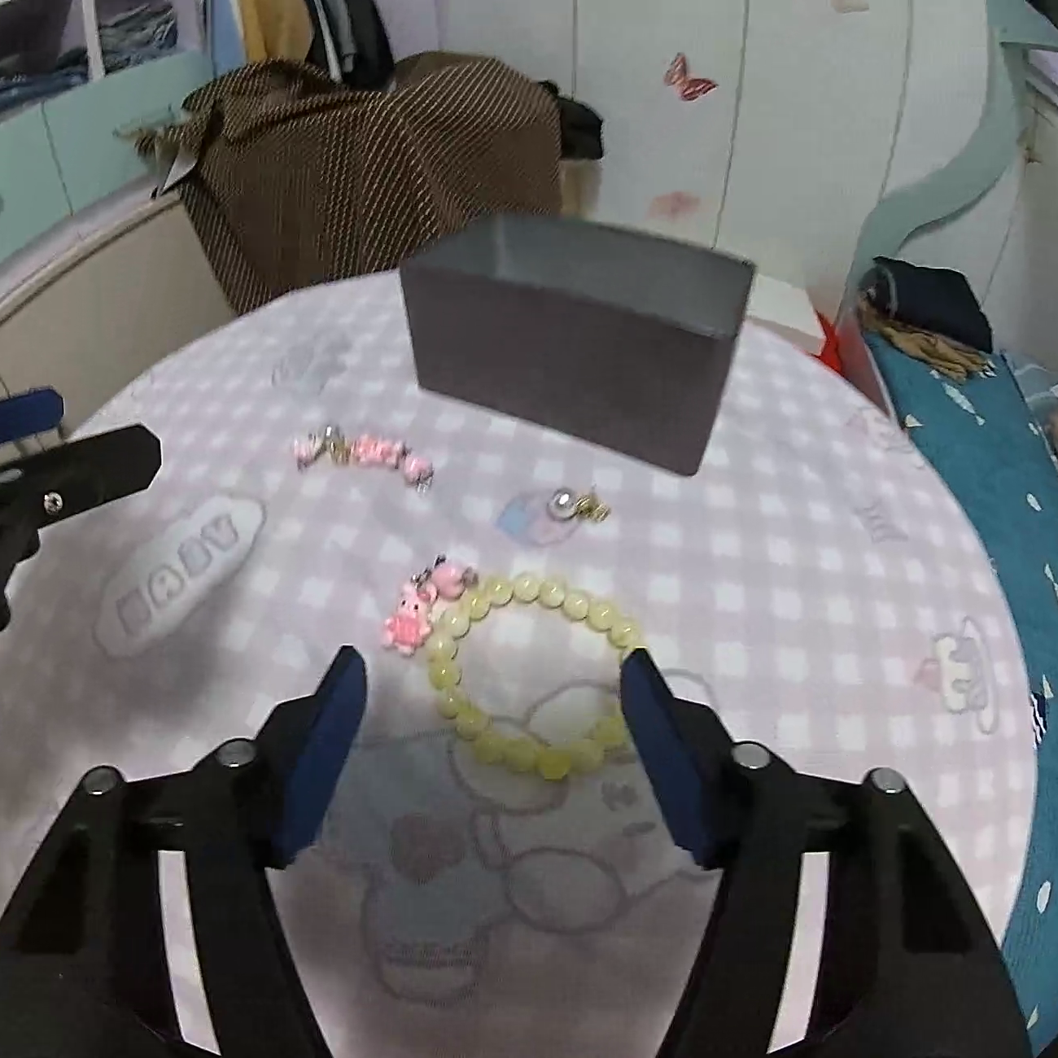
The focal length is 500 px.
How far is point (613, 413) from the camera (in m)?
0.19
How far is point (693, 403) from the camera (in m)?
0.17
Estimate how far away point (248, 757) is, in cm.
6.9
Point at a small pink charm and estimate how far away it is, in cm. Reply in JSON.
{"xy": [408, 626], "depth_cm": 16.1}
